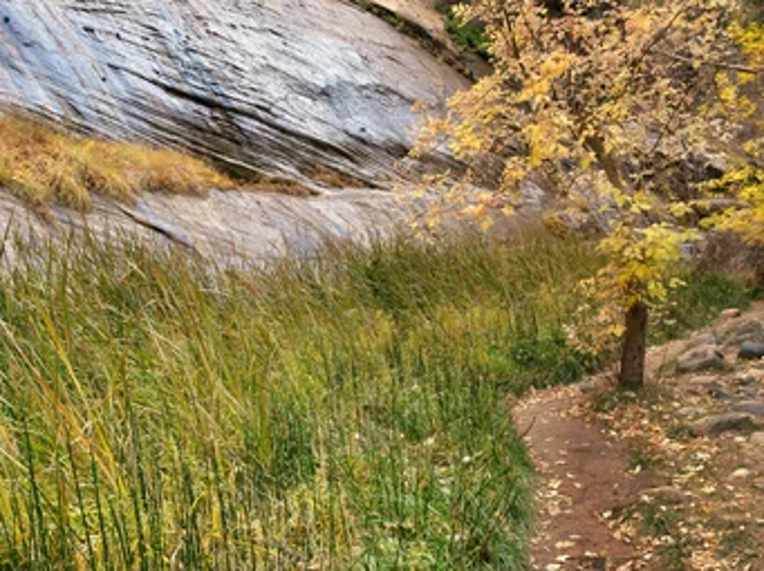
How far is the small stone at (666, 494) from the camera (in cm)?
455.5
